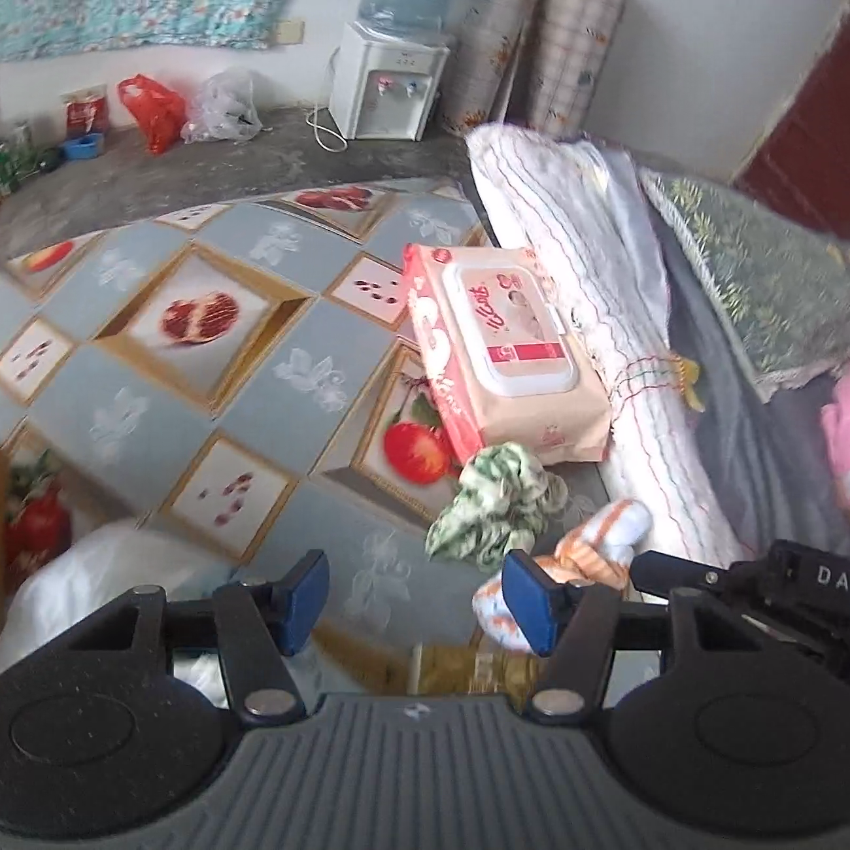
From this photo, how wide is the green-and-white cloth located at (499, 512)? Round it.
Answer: 0.08 metres
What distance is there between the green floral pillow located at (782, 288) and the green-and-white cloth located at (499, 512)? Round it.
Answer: 0.49 metres
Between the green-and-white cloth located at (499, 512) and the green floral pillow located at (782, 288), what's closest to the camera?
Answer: the green-and-white cloth
